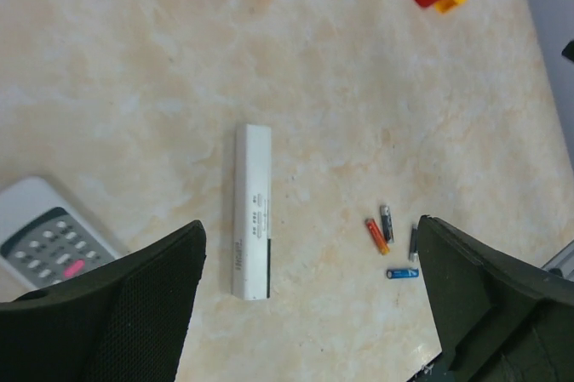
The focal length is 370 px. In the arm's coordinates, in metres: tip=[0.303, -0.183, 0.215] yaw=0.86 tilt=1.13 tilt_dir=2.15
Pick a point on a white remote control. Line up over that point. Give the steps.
White remote control: at (25, 226)
Where the gripper would land: (199, 237)
Gap right in the picture ~ -0.120 m
Gap up in the picture ~ 0.004 m
Picture right, in the arm's axes = (cos(yaw), sin(yaw)) = (cos(0.86), sin(0.86)) = (0.652, 0.758)
Picture up, in the arm's axes = (-sin(yaw), cos(yaw)) = (-0.758, 0.652)
Move = gap right * picture right + gap up * picture up = -0.120 * (0.652, 0.758) + 0.004 * (-0.758, 0.652) = (-0.081, -0.088) m
Target = tip + move = (0.303, -0.183) + (-0.081, -0.088) = (0.222, -0.271) m
Distance to move = sqrt((-0.081)**2 + (-0.088)**2) = 0.120 m
Lined up before the move (within 0.02 m)? 0.120 >= 0.02, so no
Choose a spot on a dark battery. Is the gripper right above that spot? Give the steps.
Dark battery: at (386, 221)
Where the gripper would land: (199, 237)
Gap right in the picture ~ 0.208 m
Gap up in the picture ~ 0.022 m
Picture right, in the arm's axes = (cos(yaw), sin(yaw)) = (cos(0.86), sin(0.86)) = (0.652, 0.758)
Picture up, in the arm's axes = (-sin(yaw), cos(yaw)) = (-0.758, 0.652)
Move = gap right * picture right + gap up * picture up = 0.208 * (0.652, 0.758) + 0.022 * (-0.758, 0.652) = (0.119, 0.172) m
Target = tip + move = (0.303, -0.183) + (0.119, 0.172) = (0.422, -0.011) m
Distance to move = sqrt(0.119**2 + 0.172**2) = 0.209 m
Lined up (within 0.02 m)? 0.209 >= 0.02, so no
